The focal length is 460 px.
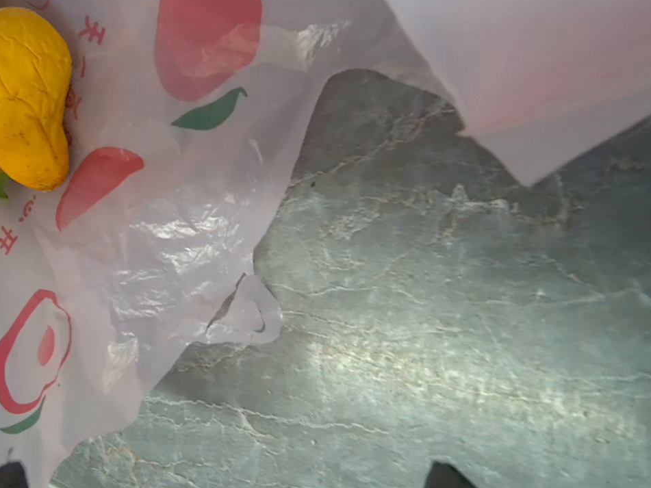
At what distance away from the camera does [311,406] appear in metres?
0.213

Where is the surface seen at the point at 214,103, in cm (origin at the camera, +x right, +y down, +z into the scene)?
(-5.1, -5.9, 20.1)

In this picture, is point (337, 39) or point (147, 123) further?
point (147, 123)

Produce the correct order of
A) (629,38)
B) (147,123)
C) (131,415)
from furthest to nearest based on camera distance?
(131,415) → (147,123) → (629,38)

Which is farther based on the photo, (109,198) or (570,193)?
(109,198)

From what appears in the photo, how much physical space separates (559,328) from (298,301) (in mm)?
94

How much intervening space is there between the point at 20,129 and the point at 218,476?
0.618ft

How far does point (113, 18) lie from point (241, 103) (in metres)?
0.080

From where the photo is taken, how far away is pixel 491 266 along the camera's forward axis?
0.185 metres

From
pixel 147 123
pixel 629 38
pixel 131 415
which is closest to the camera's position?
pixel 629 38

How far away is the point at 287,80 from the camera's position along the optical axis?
0.192 metres

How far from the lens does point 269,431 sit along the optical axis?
221 mm

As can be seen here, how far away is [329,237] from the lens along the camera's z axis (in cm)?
19.8

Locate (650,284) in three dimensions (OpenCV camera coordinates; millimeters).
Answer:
(99, 12, 174)

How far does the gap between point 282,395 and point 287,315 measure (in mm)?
37

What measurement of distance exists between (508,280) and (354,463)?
0.318ft

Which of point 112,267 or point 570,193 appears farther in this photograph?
point 112,267

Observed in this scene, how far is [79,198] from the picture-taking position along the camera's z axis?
9.03 inches

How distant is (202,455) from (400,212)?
154 mm

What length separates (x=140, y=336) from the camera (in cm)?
23.3

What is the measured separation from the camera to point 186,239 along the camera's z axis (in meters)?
0.216

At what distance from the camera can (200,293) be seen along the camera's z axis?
21.9cm

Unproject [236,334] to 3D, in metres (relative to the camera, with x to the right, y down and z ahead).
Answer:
(-0.044, 0.040, 0.217)
